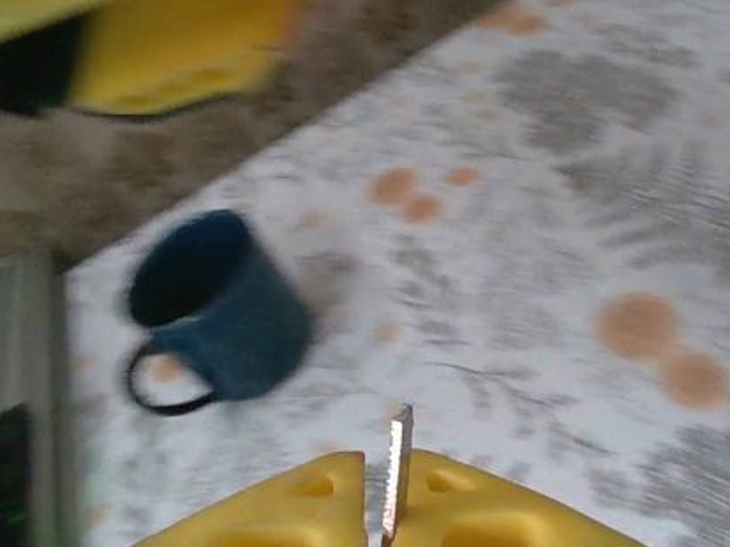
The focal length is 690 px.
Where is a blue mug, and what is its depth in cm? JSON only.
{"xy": [221, 313], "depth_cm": 36.5}
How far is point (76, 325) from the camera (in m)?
0.553
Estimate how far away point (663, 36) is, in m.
0.509
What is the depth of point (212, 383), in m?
0.404
